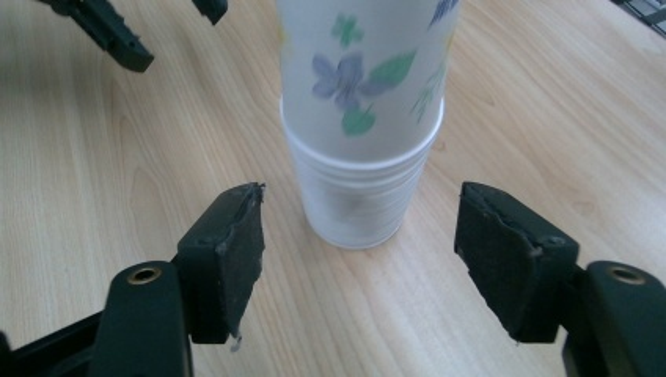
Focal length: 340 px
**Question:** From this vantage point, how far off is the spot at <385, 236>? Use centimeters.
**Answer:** Approximately 22.6 cm.

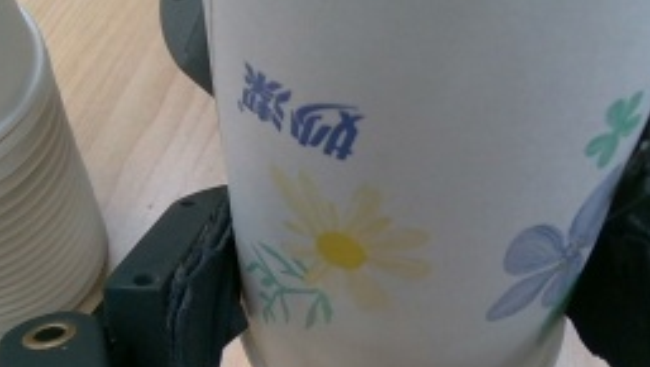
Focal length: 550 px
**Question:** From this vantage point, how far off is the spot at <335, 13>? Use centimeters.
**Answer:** Approximately 5.2 cm.

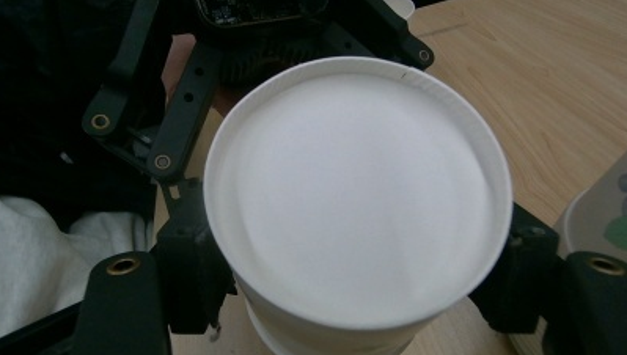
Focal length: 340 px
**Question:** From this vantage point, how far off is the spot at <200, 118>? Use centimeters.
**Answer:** Approximately 11.8 cm.

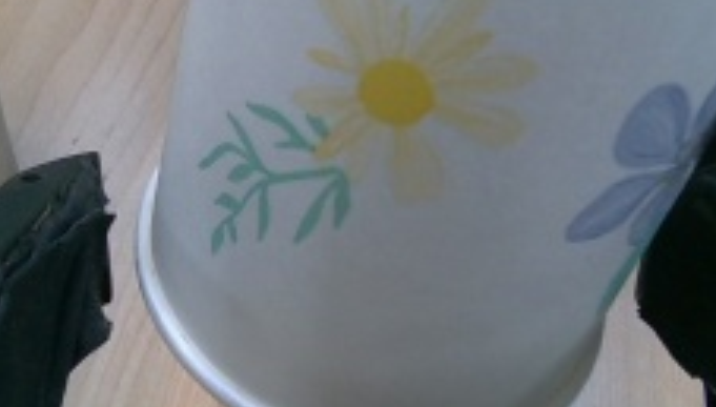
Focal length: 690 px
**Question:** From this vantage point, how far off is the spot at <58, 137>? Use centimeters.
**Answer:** Approximately 21.7 cm.

